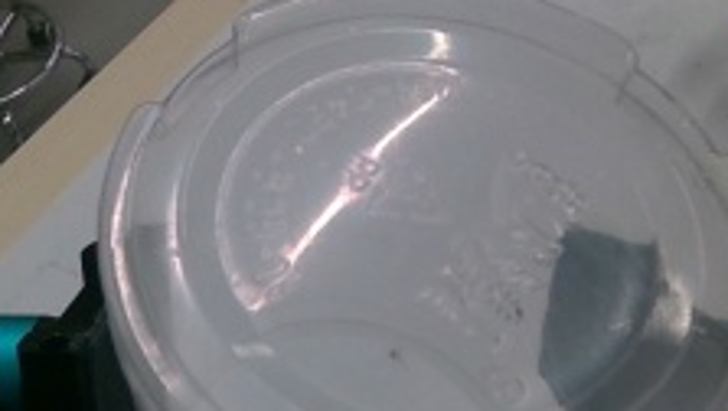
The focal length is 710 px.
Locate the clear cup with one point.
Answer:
(439, 272)

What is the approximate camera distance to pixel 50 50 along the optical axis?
141.6 centimetres

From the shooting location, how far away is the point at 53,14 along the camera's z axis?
157.2 cm

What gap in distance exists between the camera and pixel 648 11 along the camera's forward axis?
59.4 centimetres

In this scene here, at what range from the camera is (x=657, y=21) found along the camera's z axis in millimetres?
587

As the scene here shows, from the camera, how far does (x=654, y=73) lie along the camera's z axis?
54.8cm

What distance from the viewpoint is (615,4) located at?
597mm

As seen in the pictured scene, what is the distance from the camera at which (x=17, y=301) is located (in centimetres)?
40.4

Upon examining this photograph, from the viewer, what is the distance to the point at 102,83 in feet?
1.821
